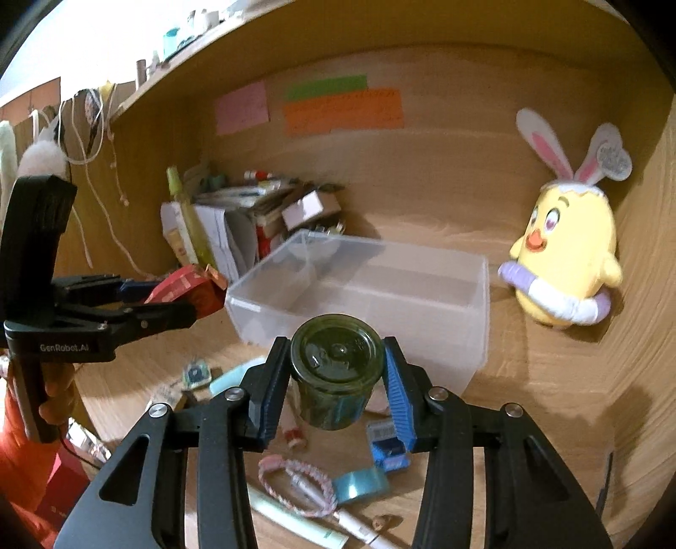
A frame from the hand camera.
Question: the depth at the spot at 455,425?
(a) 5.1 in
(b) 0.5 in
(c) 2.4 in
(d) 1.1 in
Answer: c

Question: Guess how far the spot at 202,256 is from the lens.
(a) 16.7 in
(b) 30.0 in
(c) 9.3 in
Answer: a

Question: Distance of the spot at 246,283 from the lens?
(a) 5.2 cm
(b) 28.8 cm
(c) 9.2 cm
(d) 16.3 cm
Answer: b

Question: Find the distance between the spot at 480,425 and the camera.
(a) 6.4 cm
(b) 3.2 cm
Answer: a

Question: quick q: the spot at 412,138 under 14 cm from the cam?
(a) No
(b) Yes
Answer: a

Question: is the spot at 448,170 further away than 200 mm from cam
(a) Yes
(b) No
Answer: a

